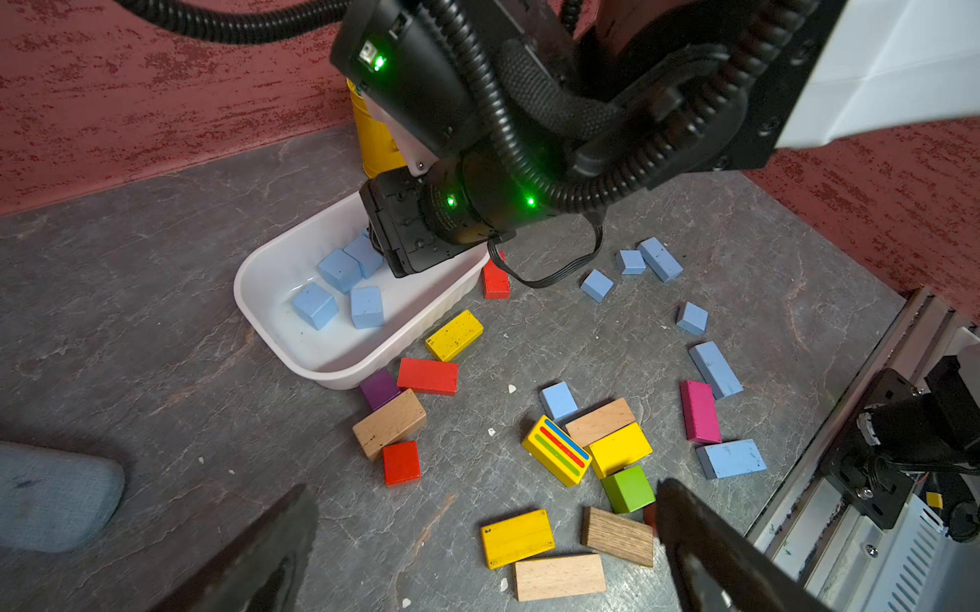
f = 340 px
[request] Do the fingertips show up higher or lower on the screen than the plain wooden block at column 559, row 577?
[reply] higher
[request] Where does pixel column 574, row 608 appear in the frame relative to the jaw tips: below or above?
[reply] below
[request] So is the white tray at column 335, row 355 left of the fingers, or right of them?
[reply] left
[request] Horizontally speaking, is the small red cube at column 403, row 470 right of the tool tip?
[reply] no
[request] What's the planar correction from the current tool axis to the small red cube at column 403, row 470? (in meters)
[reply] left 0.070 meters and down 0.164 meters
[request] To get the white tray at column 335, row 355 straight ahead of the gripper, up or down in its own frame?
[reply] down
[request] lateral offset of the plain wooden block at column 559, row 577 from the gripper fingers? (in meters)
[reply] right 0.060 meters
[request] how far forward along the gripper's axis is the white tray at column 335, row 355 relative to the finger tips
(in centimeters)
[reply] about 23.7 centimeters
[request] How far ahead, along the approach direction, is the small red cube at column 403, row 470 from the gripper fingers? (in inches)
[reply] about 5.5 inches
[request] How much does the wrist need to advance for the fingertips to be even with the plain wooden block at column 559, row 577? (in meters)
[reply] about 0.095 meters
